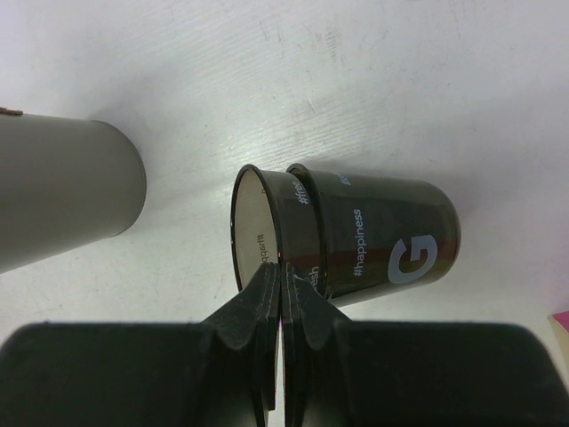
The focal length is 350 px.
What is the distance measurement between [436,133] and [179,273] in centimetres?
23.4

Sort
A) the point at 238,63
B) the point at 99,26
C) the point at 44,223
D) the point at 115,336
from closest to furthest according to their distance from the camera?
the point at 115,336, the point at 44,223, the point at 238,63, the point at 99,26

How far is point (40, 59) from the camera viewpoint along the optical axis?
1.015 ft

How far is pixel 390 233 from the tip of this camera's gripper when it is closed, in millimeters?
62

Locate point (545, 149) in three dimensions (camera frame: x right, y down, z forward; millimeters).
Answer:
(168, -40, 221)

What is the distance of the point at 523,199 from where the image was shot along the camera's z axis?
22.9 centimetres

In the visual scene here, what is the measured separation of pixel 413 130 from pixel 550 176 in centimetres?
9.1

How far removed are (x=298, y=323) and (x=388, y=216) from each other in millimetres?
110

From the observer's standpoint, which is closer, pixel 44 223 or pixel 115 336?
pixel 115 336

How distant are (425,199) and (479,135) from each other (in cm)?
7.0

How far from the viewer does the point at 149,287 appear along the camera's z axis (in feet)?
1.044

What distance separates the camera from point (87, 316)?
0.344 meters

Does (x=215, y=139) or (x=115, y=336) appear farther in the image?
(x=215, y=139)

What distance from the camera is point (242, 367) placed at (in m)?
0.042

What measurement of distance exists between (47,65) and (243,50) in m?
0.186

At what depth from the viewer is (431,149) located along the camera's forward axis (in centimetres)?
23.9

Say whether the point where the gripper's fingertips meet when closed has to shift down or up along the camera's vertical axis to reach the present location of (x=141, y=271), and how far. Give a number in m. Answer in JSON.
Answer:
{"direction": "down", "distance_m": 0.035}

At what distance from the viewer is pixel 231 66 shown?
0.266 meters

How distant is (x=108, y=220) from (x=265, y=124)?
0.144 meters

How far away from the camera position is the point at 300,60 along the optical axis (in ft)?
0.827

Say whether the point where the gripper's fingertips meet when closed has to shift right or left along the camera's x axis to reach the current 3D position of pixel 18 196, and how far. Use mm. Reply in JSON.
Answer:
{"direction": "left", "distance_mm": 146}

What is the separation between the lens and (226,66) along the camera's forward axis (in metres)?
0.267

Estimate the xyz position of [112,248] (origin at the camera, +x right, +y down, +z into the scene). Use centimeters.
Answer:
(-15.7, 3.4, 32.2)

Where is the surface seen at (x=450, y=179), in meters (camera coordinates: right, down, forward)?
(0.115, -0.023, 0.239)

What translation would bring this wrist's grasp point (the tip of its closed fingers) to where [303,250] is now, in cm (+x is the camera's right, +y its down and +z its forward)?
(1.2, -0.3, -0.4)

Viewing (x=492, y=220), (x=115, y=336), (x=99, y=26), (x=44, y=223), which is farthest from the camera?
(x=99, y=26)

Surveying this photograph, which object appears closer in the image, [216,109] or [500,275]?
[500,275]
